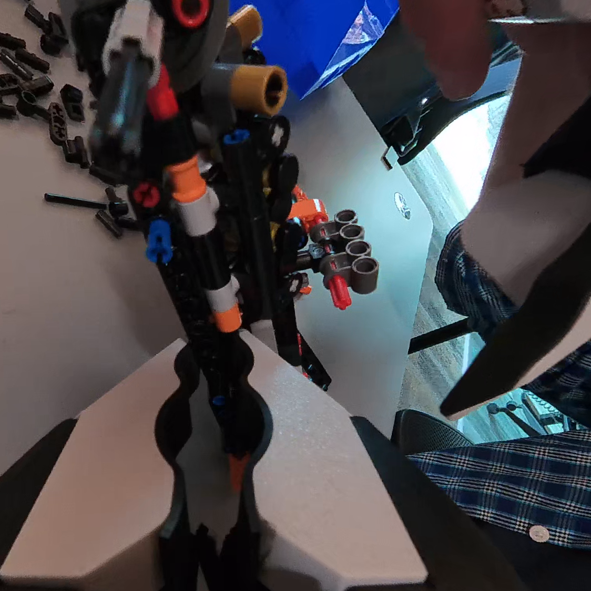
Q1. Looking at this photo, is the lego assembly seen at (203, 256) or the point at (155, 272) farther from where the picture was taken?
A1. point at (155, 272)

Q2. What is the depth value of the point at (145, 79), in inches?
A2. 2.5

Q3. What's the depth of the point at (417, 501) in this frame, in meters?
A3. 0.074

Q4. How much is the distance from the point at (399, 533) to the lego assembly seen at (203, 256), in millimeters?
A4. 68

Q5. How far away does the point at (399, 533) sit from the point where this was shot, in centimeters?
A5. 6.7

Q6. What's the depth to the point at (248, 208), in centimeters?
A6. 10.3

